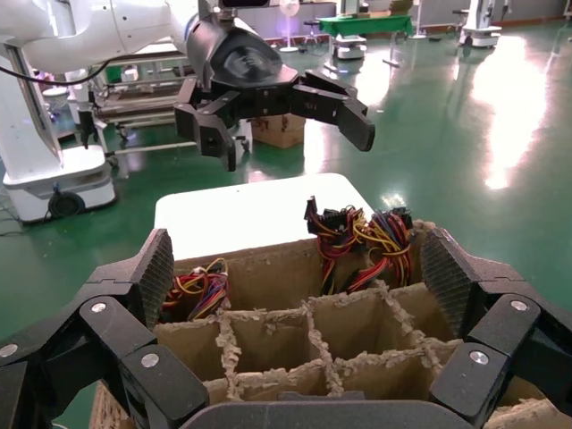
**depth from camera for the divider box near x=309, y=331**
Approx. 1.3 feet.

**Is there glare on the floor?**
Yes, bright light is reflecting off the shiny floor, especially on the right.

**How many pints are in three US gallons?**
There are 24 US pints in three US gallons.

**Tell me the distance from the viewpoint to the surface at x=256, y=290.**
Approx. 1.6 feet.

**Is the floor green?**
Yes, the floor is green.

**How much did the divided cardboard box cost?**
Can't tell from the photo.

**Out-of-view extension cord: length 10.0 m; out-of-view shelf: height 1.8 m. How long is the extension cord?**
The extension cord is 10.0 m long.

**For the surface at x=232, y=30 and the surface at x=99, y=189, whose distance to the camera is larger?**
The surface at x=99, y=189.

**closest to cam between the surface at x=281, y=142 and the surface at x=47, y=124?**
The surface at x=47, y=124.

